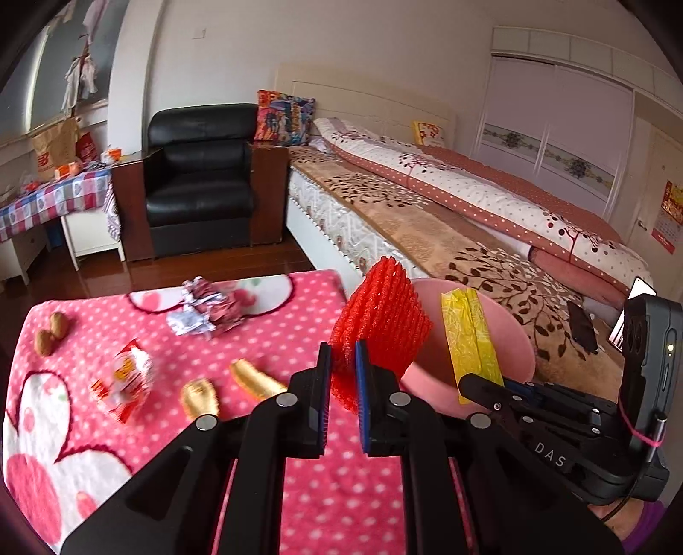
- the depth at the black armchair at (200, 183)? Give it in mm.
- approximately 1137 mm
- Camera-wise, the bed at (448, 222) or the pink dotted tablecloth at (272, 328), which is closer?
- the pink dotted tablecloth
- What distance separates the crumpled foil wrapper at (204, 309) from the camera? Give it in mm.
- approximately 278 mm
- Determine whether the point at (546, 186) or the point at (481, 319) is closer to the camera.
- the point at (481, 319)
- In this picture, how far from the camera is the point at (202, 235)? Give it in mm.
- approximately 1193 mm
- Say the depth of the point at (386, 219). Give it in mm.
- approximately 673 mm
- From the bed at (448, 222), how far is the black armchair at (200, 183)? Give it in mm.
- approximately 1164 mm
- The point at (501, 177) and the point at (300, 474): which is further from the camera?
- the point at (501, 177)
